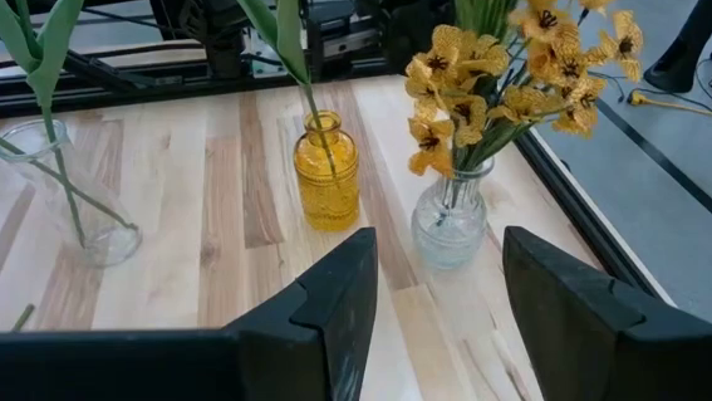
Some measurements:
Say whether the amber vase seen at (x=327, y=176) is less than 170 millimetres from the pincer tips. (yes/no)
No
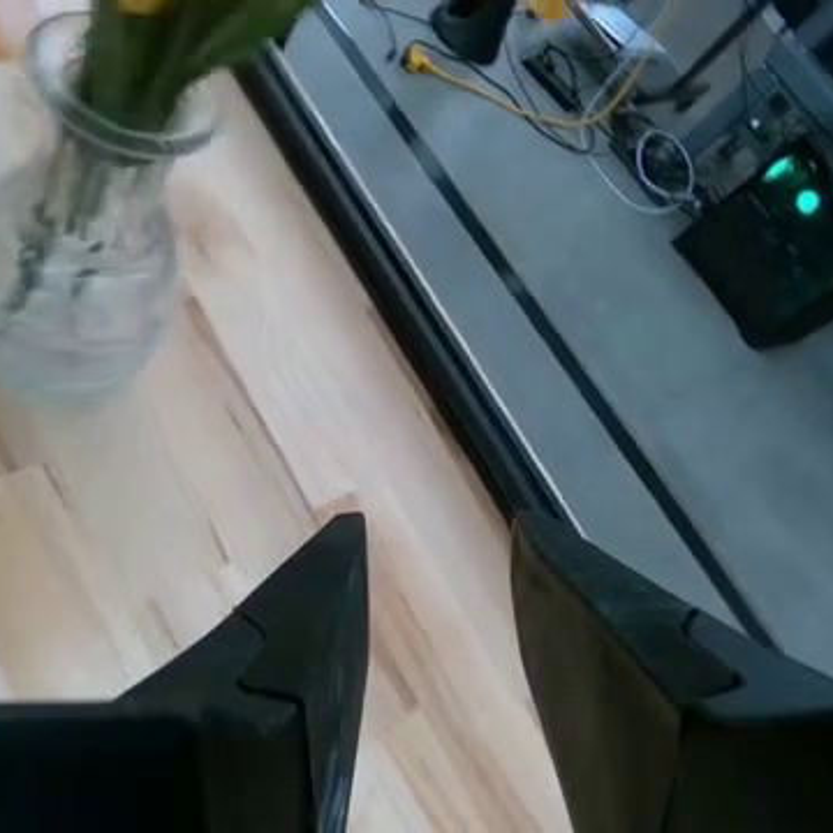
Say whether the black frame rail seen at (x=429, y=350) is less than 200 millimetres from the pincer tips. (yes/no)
No
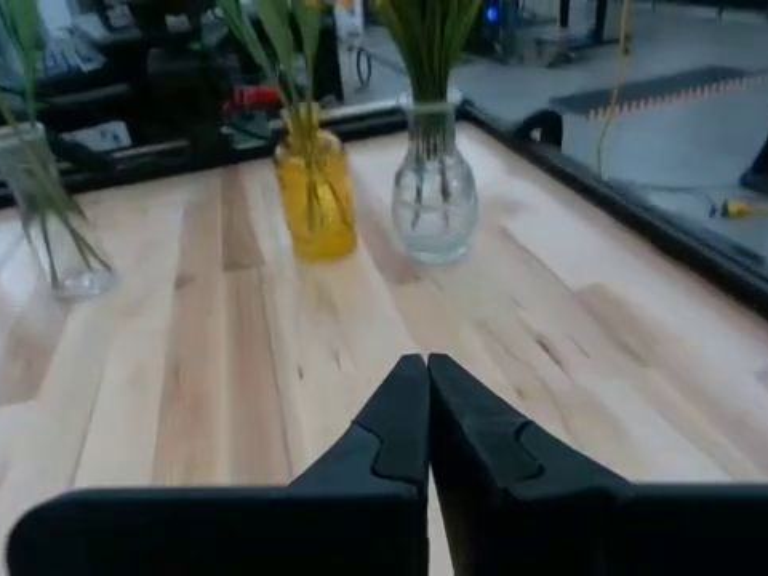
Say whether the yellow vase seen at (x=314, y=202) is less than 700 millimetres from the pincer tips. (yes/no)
Yes
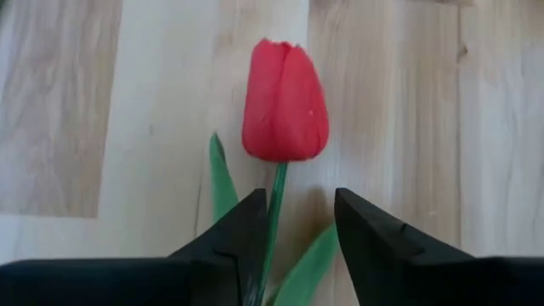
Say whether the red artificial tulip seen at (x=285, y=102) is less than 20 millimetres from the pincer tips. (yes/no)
No
